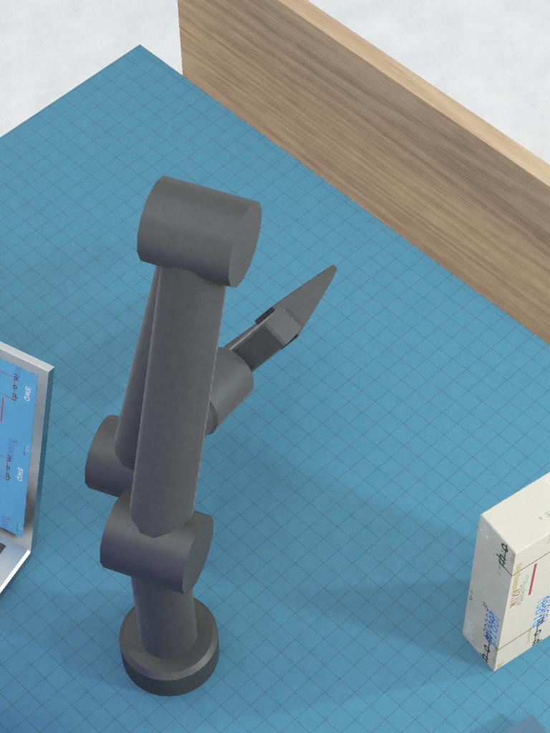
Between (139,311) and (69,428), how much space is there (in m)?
0.140

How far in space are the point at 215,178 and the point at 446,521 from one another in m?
0.434

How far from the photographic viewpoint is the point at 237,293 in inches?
65.23

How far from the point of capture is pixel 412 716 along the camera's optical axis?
55.33 inches

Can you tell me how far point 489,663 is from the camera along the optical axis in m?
1.426

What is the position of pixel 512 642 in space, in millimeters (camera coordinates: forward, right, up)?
(1405, 183, -213)

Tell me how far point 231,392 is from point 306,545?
0.157 m

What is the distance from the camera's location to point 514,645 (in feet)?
4.634

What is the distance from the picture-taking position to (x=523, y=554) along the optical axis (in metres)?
1.291

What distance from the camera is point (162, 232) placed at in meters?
1.157

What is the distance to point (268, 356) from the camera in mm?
1431

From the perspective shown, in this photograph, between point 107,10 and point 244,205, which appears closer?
point 244,205

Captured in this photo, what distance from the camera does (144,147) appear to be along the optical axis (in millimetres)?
1766

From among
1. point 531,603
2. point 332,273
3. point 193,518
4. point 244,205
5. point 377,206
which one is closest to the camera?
point 244,205

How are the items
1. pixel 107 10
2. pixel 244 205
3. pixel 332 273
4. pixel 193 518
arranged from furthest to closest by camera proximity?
pixel 107 10 → pixel 332 273 → pixel 193 518 → pixel 244 205

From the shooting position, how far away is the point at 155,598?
4.339ft

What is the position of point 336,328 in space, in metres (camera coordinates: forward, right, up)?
(1.631, 0.056, 0.034)

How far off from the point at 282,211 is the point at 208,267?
0.566 metres

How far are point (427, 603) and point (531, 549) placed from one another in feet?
0.625

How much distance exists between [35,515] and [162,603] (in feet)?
0.601

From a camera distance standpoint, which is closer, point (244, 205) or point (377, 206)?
point (244, 205)

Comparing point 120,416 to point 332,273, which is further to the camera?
point 332,273

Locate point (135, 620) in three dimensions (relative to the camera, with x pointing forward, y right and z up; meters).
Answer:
(1.418, -0.109, -0.198)
